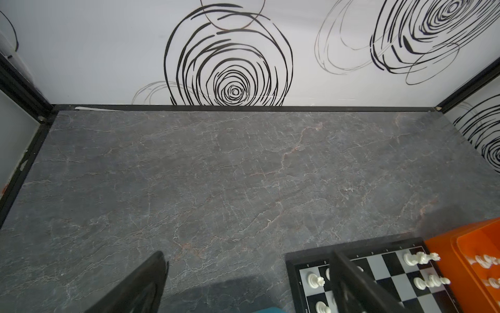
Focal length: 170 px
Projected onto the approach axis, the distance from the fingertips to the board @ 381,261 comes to 5 inches.
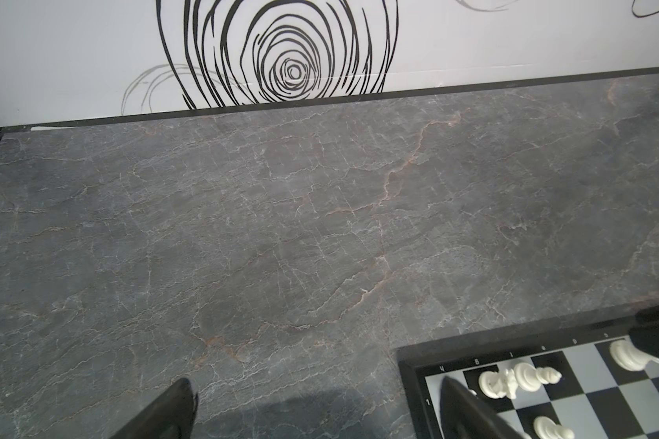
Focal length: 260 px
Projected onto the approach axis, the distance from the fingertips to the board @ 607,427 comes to 2 inches.
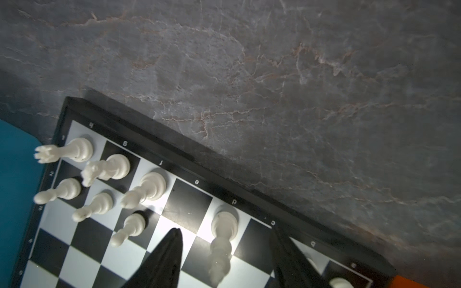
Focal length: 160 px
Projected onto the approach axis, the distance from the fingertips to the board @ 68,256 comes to 1 inch.
